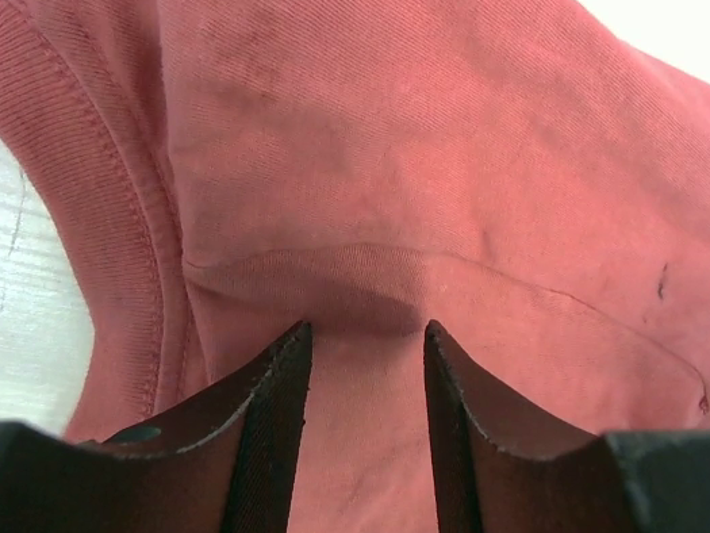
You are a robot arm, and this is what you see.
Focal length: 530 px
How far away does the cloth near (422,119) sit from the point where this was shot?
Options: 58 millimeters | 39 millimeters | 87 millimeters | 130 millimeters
130 millimeters

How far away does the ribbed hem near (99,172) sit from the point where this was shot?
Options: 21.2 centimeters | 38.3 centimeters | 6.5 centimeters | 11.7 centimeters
11.7 centimeters

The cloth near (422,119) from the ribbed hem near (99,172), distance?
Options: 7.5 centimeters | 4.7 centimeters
7.5 centimeters

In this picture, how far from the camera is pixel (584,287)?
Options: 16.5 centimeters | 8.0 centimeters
16.5 centimeters

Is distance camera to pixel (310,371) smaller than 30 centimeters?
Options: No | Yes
Yes

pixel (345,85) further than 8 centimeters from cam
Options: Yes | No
Yes

